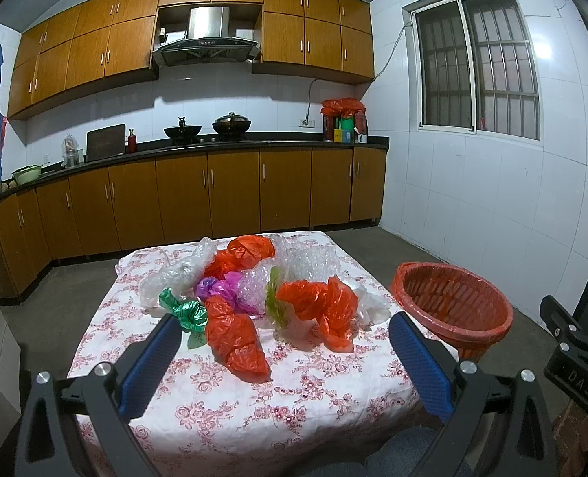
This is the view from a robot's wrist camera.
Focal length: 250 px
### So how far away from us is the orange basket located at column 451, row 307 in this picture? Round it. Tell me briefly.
Around 2 ft.

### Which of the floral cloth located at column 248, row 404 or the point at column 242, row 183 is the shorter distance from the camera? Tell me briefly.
It's the floral cloth located at column 248, row 404.

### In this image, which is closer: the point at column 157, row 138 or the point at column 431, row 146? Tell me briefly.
Going with the point at column 431, row 146.

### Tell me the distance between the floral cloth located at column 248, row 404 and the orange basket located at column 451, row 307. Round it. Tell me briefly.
roughly 2 ft

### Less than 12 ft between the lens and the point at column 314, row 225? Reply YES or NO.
YES

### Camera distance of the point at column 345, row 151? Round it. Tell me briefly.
Around 6 ft.

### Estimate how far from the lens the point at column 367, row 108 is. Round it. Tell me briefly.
Approximately 7 ft.

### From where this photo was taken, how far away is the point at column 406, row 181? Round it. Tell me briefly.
About 6 ft.

